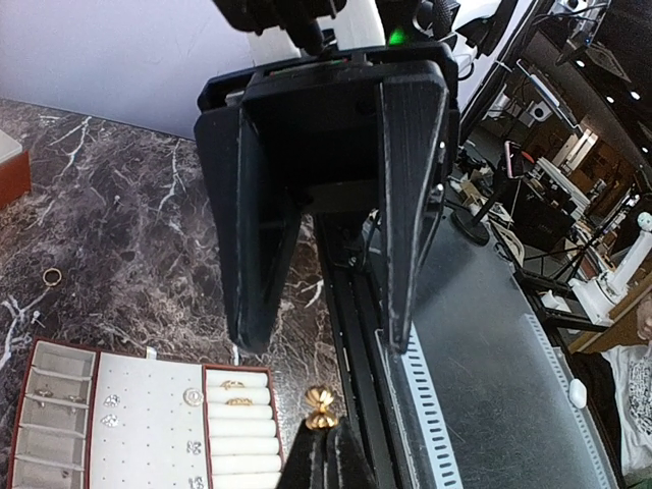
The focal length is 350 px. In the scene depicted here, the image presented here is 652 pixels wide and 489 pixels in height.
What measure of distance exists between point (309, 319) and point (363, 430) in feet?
0.46

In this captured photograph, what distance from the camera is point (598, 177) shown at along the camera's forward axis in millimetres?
3571

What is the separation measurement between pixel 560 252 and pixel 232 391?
13.014 feet

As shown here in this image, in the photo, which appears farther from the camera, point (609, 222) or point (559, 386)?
point (609, 222)

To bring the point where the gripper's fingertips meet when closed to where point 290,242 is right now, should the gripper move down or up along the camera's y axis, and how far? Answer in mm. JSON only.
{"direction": "up", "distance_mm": 55}

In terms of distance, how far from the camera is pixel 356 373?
363 millimetres

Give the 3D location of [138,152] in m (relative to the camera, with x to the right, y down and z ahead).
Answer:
(-0.277, -0.144, 0.478)

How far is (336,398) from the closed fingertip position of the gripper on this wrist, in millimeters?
259

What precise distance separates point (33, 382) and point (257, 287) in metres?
0.24

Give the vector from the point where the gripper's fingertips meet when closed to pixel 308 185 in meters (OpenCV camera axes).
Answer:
(-0.007, -0.080, 0.055)

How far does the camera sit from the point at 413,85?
0.312ft

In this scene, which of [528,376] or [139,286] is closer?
[139,286]

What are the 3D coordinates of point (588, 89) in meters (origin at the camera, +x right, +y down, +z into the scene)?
(3.672, -2.130, 3.422)

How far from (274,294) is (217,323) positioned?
0.794 feet

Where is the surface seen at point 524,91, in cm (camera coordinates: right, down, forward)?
(45.0, -33.8, 62.1)

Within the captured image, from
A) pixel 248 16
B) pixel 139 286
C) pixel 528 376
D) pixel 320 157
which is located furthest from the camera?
pixel 528 376

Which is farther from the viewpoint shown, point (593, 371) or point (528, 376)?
point (593, 371)

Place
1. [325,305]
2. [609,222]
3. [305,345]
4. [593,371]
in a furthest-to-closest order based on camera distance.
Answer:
[609,222] → [593,371] → [325,305] → [305,345]

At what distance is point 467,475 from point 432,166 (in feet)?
1.24

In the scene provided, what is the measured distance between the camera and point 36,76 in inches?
18.64

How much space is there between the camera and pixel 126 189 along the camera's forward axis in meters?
0.41

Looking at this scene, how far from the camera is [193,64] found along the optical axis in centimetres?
53.7

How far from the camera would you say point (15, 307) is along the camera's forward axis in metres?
0.24

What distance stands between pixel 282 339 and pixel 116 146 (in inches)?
15.31

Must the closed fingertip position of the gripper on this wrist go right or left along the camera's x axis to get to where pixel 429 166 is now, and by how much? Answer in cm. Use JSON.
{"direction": "right", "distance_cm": 2.8}

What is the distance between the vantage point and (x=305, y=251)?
0.48m

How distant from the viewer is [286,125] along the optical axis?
121 millimetres
